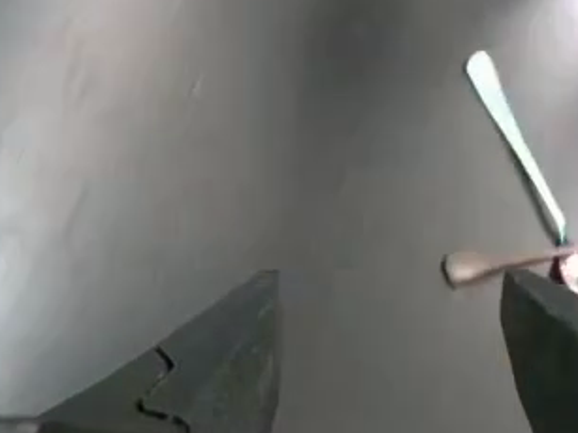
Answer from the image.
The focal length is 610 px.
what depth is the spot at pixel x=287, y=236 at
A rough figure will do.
The camera sees the spot at pixel x=287, y=236 at a depth of 28 cm.

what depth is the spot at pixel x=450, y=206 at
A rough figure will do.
The camera sees the spot at pixel x=450, y=206 at a depth of 31 cm.

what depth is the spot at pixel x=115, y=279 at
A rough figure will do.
The camera sees the spot at pixel x=115, y=279 at a depth of 26 cm.

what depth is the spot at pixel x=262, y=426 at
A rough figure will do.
The camera sees the spot at pixel x=262, y=426 at a depth of 9 cm.

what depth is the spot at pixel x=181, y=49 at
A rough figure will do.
The camera sees the spot at pixel x=181, y=49 at a depth of 29 cm.

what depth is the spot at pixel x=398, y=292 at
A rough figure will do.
The camera sees the spot at pixel x=398, y=292 at a depth of 29 cm.

